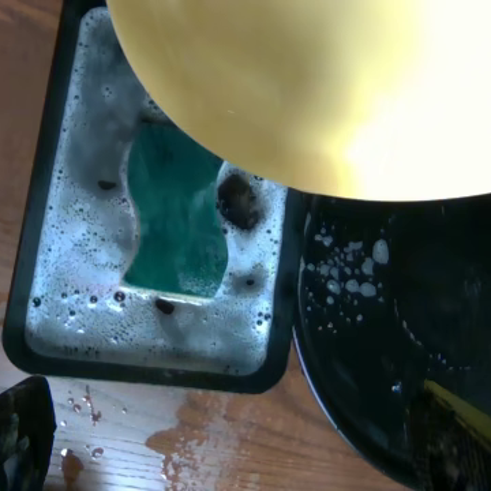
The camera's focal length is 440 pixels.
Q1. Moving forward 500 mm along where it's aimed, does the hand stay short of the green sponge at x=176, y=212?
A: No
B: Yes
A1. A

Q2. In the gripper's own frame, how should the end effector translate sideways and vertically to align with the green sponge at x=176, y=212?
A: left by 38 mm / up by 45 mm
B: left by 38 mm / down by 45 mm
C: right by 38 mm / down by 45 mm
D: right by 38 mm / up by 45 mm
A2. B

